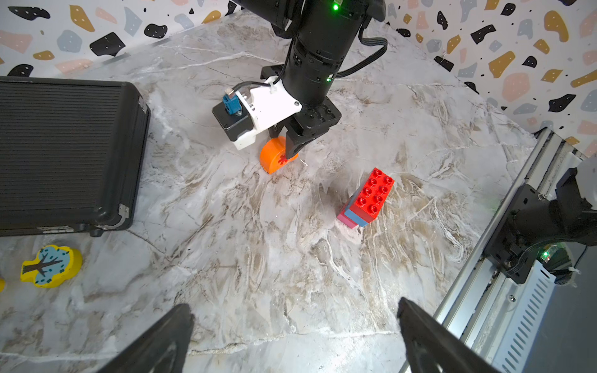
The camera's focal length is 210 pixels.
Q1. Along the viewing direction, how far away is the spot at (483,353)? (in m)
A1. 0.306 m.

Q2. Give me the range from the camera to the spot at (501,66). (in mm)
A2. 521 mm or so.

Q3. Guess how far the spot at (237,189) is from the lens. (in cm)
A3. Approximately 35.1 cm.

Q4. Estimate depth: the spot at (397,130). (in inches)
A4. About 17.7 in.

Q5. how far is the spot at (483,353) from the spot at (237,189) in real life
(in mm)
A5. Close to 437 mm.

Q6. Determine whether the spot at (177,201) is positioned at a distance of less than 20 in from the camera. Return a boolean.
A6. True

